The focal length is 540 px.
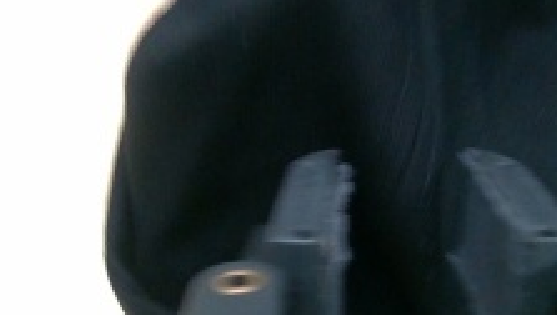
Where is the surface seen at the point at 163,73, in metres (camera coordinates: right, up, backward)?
(-0.028, 0.021, -0.141)

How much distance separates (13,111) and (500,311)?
17.9cm

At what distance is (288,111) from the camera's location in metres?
0.137

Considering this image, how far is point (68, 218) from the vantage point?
0.177 meters

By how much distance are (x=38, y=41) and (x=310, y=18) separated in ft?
0.419

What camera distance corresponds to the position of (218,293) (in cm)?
7.1

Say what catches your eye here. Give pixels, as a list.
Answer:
- cap (440, 51)

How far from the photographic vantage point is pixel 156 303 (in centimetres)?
14.4

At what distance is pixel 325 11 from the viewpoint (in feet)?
0.423

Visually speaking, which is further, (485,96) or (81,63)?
(81,63)

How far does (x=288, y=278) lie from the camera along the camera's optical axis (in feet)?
0.243

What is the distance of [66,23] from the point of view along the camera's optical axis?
219 millimetres

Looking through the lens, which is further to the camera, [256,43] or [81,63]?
[81,63]

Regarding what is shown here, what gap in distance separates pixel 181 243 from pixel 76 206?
0.164 ft

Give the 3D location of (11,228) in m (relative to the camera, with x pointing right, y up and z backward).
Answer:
(-0.081, -0.022, -0.176)

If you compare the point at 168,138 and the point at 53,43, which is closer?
the point at 168,138

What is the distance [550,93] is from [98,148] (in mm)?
144

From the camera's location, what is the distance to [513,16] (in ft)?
0.501
